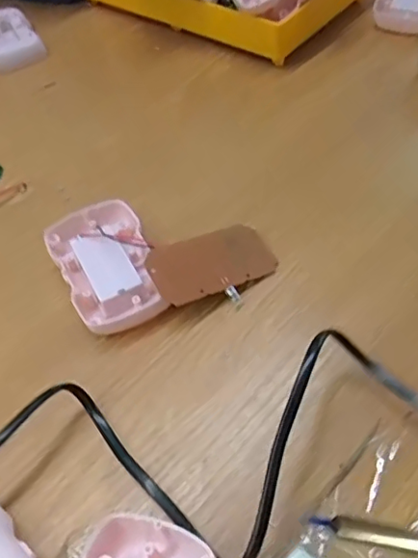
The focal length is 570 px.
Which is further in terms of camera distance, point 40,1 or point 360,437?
point 40,1

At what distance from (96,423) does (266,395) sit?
0.083 metres

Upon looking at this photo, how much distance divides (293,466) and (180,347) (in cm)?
8.5

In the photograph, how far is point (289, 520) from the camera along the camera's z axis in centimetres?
24.8

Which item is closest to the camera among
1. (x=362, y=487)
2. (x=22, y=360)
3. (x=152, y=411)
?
(x=362, y=487)

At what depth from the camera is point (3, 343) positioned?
0.333 m

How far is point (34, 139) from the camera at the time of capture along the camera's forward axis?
17.47 inches

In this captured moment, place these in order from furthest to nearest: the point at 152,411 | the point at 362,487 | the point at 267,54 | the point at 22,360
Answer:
1. the point at 267,54
2. the point at 22,360
3. the point at 152,411
4. the point at 362,487

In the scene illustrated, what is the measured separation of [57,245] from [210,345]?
0.117 metres

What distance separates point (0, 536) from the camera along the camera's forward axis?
238mm

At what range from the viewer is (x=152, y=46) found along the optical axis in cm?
50.5

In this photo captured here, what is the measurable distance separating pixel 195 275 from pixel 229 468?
0.343 feet

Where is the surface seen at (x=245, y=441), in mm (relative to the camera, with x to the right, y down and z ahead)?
(17, 76, 273)

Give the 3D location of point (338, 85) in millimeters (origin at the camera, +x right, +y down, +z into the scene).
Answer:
(101, -151, 438)

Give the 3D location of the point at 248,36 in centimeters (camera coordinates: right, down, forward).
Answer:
(3.1, -19.5, 45.2)

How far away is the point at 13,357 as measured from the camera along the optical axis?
327mm

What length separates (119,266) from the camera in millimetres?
328

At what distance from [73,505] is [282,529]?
0.302ft

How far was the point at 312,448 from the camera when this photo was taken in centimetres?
26.7

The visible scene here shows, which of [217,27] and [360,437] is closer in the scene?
[360,437]

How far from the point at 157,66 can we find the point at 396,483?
386mm

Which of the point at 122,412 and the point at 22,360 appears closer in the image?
the point at 122,412

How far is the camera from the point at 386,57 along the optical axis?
1.478ft
